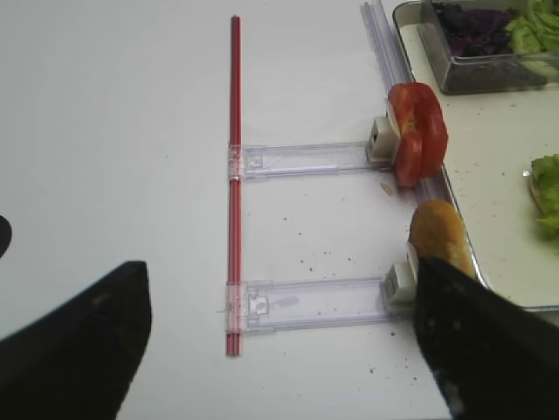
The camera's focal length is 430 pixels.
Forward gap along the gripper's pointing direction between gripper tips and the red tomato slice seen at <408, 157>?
The red tomato slice seen at <408, 157>: 22.9 cm.
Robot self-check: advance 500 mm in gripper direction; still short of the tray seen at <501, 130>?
nope
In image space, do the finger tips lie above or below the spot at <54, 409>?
The finger tips appear above the spot at <54, 409> in the frame.
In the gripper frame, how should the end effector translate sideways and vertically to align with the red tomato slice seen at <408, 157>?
Shift 10.5 cm right and 3.3 cm down.
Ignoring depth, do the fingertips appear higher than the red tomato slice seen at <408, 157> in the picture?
Nope.
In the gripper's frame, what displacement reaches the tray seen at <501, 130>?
The gripper should go 21.8 cm right, 3.0 cm down and 30.8 cm forward.
